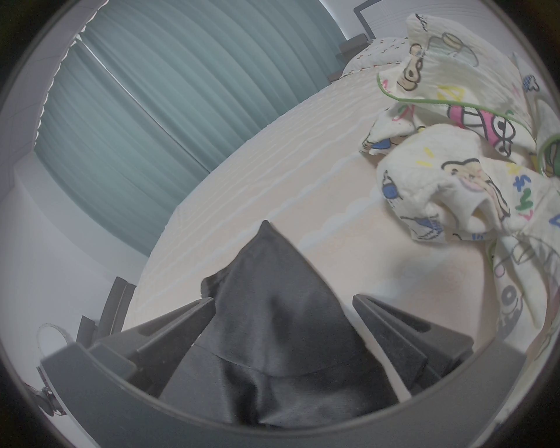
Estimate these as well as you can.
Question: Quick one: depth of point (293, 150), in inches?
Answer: 12.2 in from the camera.

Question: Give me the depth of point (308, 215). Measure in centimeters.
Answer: The depth is 16.8 cm.

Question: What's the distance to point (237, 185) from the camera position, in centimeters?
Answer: Approximately 37.5 cm.

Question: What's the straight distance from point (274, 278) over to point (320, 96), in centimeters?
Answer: Best guess: 80.3 cm.

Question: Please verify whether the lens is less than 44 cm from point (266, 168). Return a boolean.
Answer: true

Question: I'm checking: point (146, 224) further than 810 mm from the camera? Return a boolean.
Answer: true

